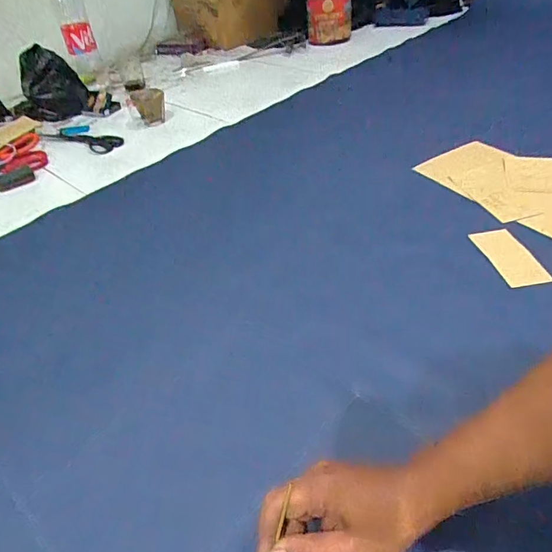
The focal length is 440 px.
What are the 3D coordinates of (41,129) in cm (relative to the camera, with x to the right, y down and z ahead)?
(-56.4, -35.2, 104.6)

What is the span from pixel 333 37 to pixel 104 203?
3.302 ft

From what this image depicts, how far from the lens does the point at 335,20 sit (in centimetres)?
136.7

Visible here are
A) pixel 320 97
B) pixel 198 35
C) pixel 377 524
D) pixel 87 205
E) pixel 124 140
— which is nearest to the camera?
pixel 377 524

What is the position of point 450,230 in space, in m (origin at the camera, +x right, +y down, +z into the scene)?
(0.269, -0.070, 0.674)

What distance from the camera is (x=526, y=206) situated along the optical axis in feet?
2.267

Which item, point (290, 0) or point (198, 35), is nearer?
point (290, 0)

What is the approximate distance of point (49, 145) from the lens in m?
0.990

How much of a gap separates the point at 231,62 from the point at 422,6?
82.6cm

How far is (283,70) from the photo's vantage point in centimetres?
139.4

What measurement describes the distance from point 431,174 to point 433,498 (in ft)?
1.956

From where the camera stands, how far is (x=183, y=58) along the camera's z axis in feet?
4.515

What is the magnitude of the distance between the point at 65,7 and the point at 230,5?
500 mm

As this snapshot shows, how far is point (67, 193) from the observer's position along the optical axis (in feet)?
2.787

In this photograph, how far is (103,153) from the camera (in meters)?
0.935

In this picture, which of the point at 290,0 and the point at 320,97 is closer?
the point at 320,97

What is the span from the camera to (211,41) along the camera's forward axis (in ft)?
5.027

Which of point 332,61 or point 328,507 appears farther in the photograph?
point 332,61

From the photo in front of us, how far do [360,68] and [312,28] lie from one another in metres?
0.200

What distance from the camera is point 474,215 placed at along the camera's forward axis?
68.6 centimetres

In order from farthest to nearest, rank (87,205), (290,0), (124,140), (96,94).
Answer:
(290,0)
(96,94)
(124,140)
(87,205)

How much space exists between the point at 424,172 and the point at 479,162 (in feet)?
0.352

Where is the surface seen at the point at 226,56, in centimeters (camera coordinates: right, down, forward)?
(-16.2, -71.0, 141.2)
